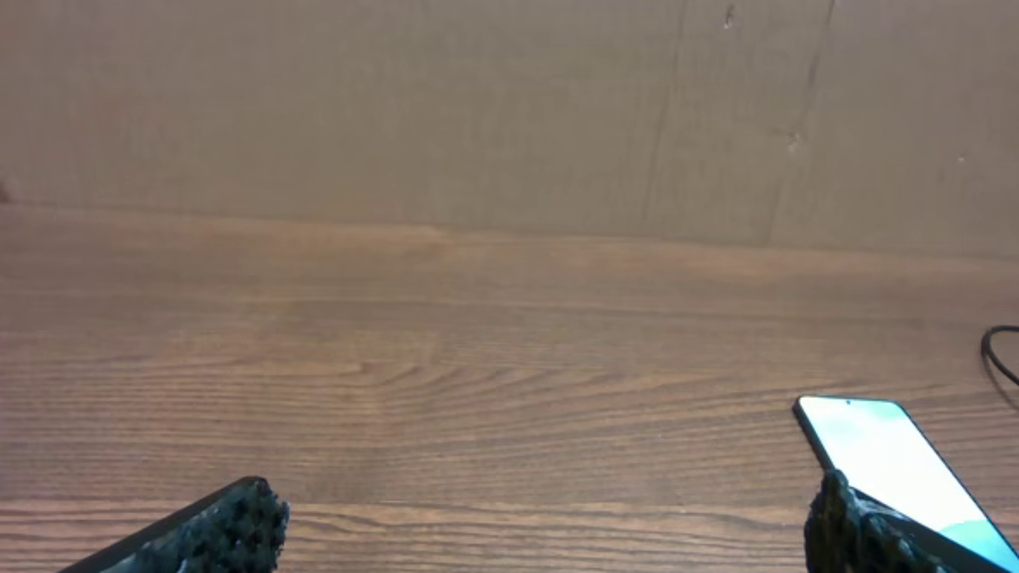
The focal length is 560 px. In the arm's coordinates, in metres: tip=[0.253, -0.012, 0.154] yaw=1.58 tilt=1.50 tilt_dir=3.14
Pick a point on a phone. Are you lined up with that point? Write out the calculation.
Phone: pixel (887, 455)
Spot straight below the gripper: below the picture
Gap right in the picture: about 0.226 m
Gap up in the picture: about 0.188 m
Picture right, in the arm's axes = (cos(yaw), sin(yaw)) = (cos(1.58), sin(1.58)) = (-0.009, 1.000)
Picture up, in the arm's axes = (-sin(yaw), cos(yaw)) = (-1.000, -0.009)
Move = gap right * picture right + gap up * picture up = 0.226 * (-0.009, 1.000) + 0.188 * (-1.000, -0.009) = (-0.190, 0.224) m
New position = tip + move = (0.253, -0.012) + (-0.190, 0.224) = (0.063, 0.212) m
Length of the move = sqrt((-0.190)^2 + 0.224^2) = 0.294 m
Lined up (within 0.02 m)? 0.294 >= 0.02, so no
